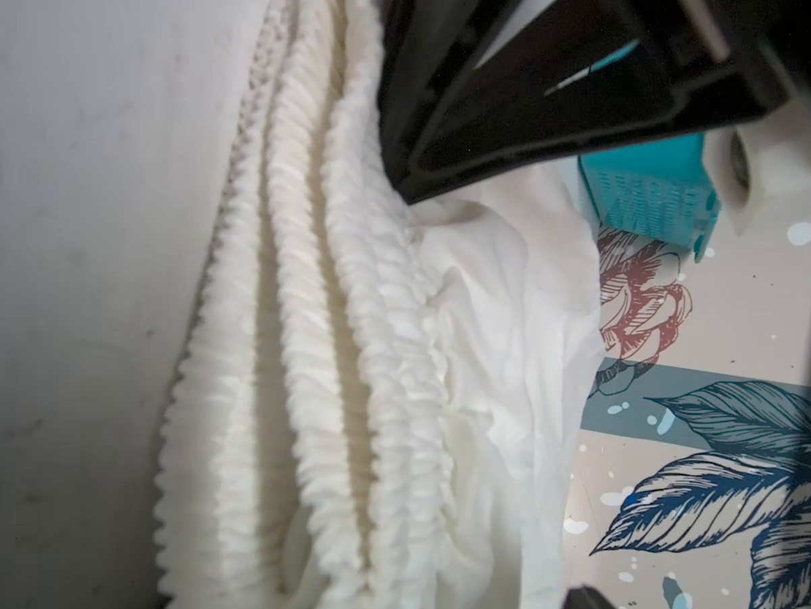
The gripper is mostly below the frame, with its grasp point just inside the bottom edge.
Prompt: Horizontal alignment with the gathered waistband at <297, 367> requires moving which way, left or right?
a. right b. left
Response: b. left

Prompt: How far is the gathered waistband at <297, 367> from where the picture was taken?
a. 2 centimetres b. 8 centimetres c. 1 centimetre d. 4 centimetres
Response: b. 8 centimetres

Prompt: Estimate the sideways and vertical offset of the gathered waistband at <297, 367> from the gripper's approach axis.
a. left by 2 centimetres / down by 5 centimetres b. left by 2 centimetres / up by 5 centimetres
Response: b. left by 2 centimetres / up by 5 centimetres

